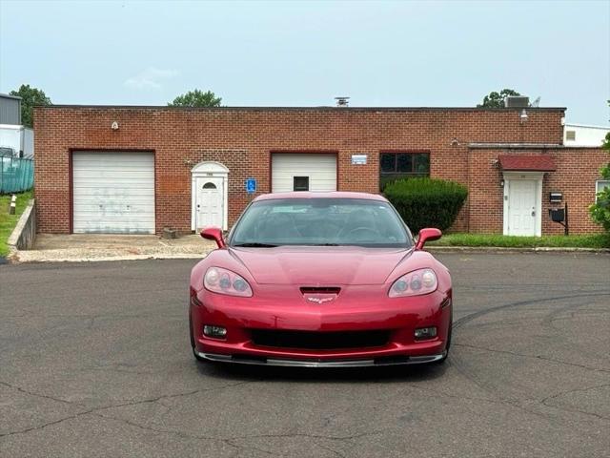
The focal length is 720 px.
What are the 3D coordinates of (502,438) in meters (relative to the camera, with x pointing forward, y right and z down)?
(4.20, 1.16, 1.22)

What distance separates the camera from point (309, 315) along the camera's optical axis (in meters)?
5.06

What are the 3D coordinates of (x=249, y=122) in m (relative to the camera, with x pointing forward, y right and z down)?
(23.86, -1.85, -3.53)

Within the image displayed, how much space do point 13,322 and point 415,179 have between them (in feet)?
54.1

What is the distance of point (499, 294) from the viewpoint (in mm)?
10078

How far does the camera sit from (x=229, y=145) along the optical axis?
23.9 meters

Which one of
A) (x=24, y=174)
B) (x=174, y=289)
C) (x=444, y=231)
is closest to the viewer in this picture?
(x=174, y=289)

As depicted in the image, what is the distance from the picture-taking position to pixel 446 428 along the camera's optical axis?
438 cm

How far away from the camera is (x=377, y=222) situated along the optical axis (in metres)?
6.71

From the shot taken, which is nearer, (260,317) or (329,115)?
(260,317)

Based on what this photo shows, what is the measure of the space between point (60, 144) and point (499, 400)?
70.6ft

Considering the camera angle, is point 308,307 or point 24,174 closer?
point 308,307

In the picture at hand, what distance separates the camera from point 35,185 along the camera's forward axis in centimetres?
2383

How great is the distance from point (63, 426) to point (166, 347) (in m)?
2.23

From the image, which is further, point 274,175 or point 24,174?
point 24,174

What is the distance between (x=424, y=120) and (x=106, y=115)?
1057 cm

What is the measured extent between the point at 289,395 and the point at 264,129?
19.4 m

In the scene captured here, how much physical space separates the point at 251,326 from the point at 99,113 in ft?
66.7

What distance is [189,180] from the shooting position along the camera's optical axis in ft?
78.5

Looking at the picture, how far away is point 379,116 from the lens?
939 inches

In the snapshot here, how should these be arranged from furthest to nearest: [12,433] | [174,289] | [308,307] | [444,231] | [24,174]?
1. [24,174]
2. [444,231]
3. [174,289]
4. [308,307]
5. [12,433]

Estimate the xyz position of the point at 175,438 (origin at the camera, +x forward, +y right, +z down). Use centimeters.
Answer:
(419, -75, 122)

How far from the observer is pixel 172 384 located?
5359 millimetres
